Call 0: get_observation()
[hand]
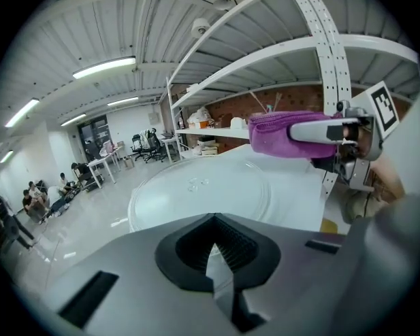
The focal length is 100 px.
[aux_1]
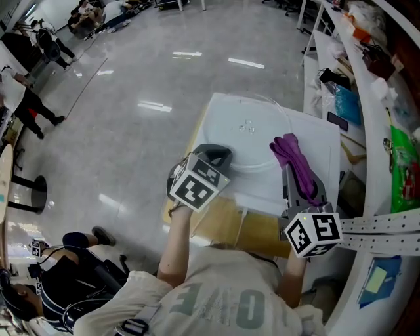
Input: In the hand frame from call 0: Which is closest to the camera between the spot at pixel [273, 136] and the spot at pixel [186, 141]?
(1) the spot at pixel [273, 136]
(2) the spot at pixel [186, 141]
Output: (1) the spot at pixel [273, 136]
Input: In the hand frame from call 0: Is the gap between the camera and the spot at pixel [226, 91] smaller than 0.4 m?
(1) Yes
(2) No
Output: (2) No
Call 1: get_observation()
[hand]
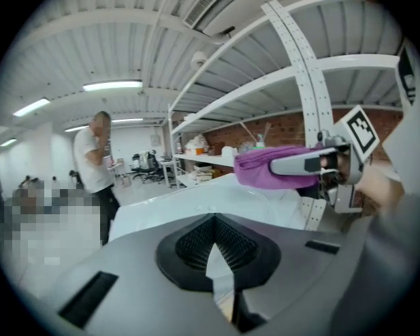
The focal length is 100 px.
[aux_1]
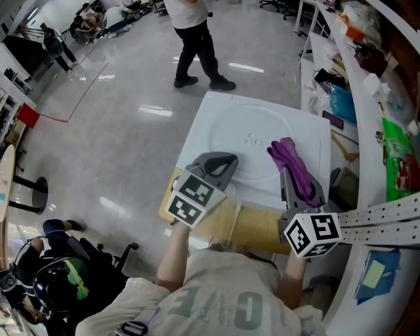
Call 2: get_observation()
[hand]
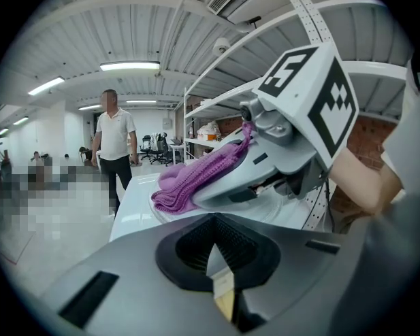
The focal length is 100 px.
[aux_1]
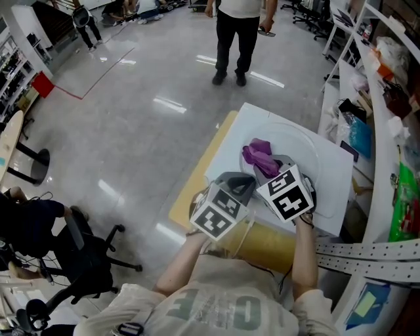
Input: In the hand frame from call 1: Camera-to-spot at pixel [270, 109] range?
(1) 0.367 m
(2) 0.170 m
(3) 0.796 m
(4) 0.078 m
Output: (3) 0.796 m
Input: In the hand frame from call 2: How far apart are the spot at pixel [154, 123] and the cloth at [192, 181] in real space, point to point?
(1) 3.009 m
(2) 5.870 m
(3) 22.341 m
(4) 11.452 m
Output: (2) 5.870 m
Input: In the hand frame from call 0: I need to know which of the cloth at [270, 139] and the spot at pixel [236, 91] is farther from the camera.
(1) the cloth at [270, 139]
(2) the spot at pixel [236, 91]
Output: (2) the spot at pixel [236, 91]
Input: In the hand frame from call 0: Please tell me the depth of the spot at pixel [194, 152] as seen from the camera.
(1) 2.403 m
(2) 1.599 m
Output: (2) 1.599 m
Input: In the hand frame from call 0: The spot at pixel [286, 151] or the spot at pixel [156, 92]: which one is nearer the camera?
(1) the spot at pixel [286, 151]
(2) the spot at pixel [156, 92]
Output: (1) the spot at pixel [286, 151]
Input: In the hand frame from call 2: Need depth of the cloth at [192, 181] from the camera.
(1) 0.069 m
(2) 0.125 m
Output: (2) 0.125 m
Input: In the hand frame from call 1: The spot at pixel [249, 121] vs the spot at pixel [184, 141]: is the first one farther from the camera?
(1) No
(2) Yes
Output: (1) No
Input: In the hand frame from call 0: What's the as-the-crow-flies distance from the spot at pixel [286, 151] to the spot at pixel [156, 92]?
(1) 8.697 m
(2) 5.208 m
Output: (2) 5.208 m
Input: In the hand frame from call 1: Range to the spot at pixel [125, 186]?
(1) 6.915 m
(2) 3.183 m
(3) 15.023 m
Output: (2) 3.183 m
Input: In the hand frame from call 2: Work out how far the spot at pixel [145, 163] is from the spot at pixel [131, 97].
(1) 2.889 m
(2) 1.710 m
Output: (1) 2.889 m
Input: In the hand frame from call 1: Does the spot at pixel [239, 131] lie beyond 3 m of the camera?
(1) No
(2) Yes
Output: (1) No
